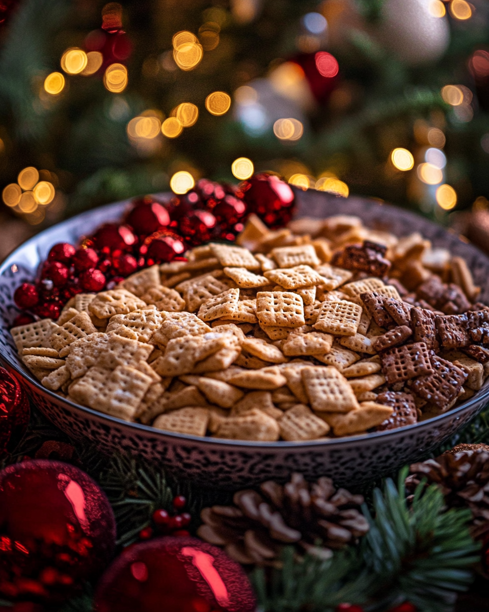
Operator: Let me know the length of the pine cone at (284,520). Report lengths in meters.
Robot: 0.059 m
Operator: Give me the longest visible dimension of the square cereal piece at (249,427). Report lengths in meters.
Robot: 0.023 m
Operator: For my lab report, what is the width of the large red bauble at (269,199) (meters)?
Robot: 0.033 m
